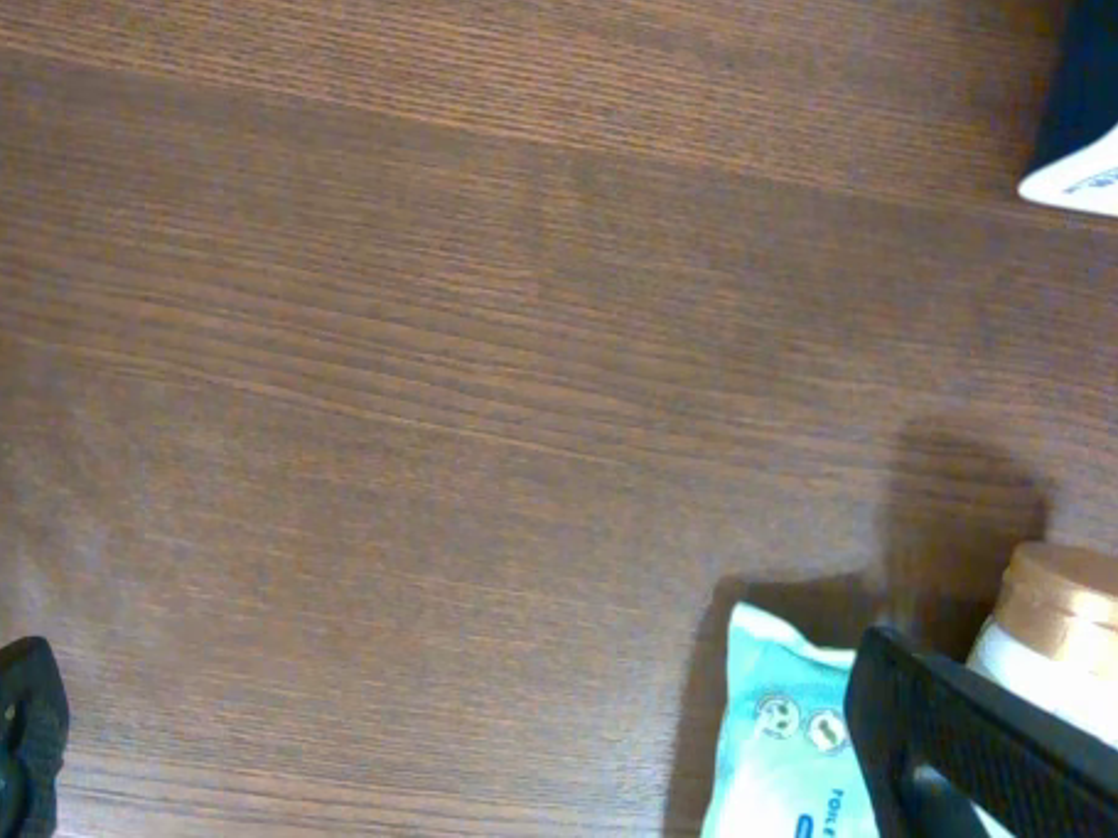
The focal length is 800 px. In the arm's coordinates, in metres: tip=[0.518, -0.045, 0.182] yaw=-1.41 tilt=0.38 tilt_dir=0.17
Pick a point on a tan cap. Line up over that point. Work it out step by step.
Tan cap: pixel (1089, 608)
Where the gripper would land: (460, 448)
Offset right in the image: about 0.191 m
Offset up in the image: about -0.040 m
Image right, in the arm's axes = (cos(yaw), sin(yaw)) = (cos(-1.41), sin(-1.41)) = (0.160, -0.987)
Image up, in the arm's axes = (-sin(yaw), cos(yaw)) = (0.987, 0.160)
Move = offset right * image right + offset up * image up = 0.191 * (0.160, -0.987) + (-0.040) * (0.987, 0.160) = (-0.009, -0.195) m
Target = tip + move = (0.518, -0.045) + (-0.009, -0.195) = (0.509, -0.240) m
Distance to move = sqrt((-0.009)^2 + (-0.195)^2) = 0.195 m
Already lined up (within 0.02 m)? 0.195 >= 0.02, so no
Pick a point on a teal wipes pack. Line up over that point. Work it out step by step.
Teal wipes pack: pixel (789, 792)
Where the gripper would land: (460, 448)
Offset right in the image: about 0.110 m
Offset up in the image: about -0.109 m
Image right, in the arm's axes = (cos(yaw), sin(yaw)) = (cos(-1.41), sin(-1.41)) = (0.160, -0.987)
Image up, in the arm's axes = (-sin(yaw), cos(yaw)) = (0.987, 0.160)
Move = offset right * image right + offset up * image up = 0.110 * (0.160, -0.987) + (-0.109) * (0.987, 0.160) = (-0.090, -0.126) m
Target = tip + move = (0.518, -0.045) + (-0.090, -0.126) = (0.428, -0.171) m
Distance to move = sqrt((-0.090)^2 + (-0.126)^2) = 0.155 m
Already lined up (within 0.02 m)? 0.155 >= 0.02, so no
